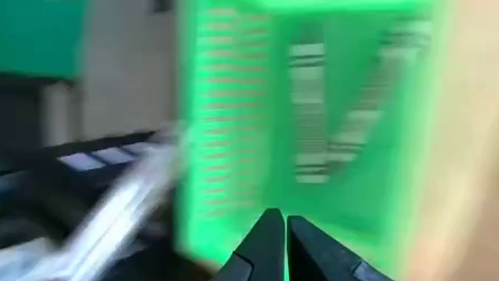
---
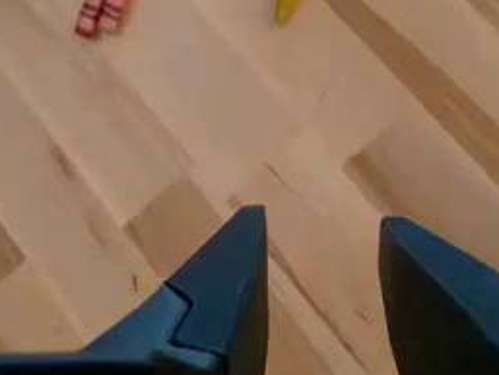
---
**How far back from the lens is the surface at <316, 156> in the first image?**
21.4 centimeters

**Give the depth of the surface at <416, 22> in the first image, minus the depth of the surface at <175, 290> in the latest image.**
10.1 centimeters

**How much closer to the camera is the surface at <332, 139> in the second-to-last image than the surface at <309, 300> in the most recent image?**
5.9 centimeters

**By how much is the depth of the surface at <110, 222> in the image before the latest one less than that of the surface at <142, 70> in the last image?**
4.5 centimeters

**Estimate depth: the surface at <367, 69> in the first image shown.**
19.1 centimeters

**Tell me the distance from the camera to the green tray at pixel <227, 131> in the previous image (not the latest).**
21.6 centimeters

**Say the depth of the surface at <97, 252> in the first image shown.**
24.3 centimeters

